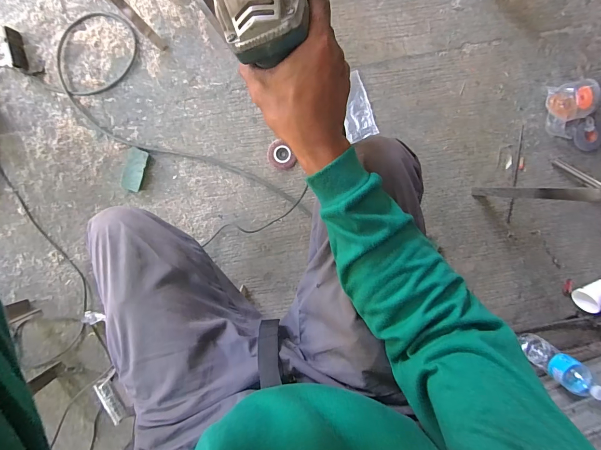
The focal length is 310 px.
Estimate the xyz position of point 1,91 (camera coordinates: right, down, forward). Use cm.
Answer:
(-88.3, -39.7, 94.8)

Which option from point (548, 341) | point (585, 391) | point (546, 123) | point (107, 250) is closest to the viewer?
point (107, 250)

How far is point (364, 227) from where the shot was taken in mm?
308

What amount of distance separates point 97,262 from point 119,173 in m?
0.56

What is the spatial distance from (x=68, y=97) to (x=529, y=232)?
1480mm

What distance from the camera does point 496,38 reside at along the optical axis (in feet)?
2.96

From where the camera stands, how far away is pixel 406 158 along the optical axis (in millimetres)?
378

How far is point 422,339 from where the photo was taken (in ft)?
1.05

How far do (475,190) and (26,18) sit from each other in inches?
56.95

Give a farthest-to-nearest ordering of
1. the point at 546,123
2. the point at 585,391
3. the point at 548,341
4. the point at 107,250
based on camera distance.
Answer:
the point at 548,341 → the point at 546,123 → the point at 585,391 → the point at 107,250

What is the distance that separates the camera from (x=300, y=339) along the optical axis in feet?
1.71

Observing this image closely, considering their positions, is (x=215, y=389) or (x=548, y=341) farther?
(x=548, y=341)

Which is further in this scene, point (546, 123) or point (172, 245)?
point (546, 123)

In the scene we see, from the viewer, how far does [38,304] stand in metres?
1.03

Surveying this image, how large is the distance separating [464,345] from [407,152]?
0.23m

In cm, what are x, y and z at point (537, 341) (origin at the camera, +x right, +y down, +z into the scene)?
(77.6, 38.1, 99.9)

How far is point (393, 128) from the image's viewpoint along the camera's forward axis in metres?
0.93

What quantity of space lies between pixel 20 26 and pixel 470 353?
137.0 cm

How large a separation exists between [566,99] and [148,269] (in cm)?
114.1

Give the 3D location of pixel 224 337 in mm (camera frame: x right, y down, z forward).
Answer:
(-121, 179, 503)

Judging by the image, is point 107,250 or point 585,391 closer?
point 107,250

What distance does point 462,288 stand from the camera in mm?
332

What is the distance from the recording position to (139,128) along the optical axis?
0.95 m
